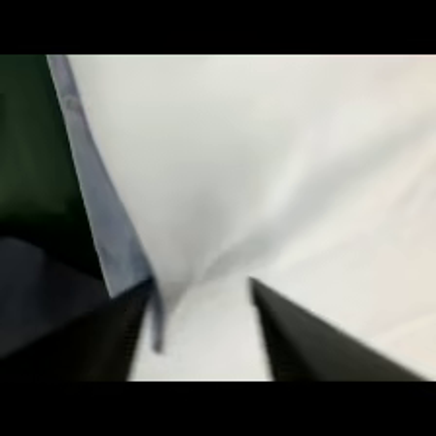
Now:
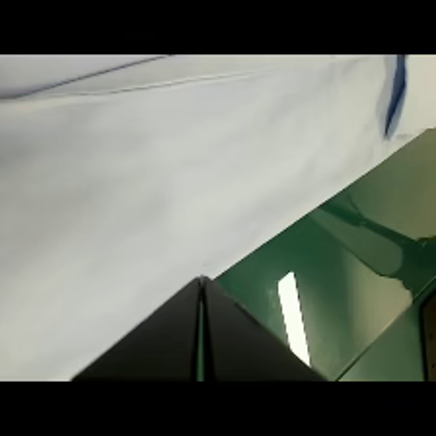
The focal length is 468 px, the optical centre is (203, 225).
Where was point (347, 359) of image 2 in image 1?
out of view
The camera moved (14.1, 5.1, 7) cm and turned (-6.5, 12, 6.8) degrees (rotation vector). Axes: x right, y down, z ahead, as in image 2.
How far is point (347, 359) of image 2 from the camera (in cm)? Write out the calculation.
Same point in image 1: out of view, so can't triangulate
Estimated depth: about 47.9 cm
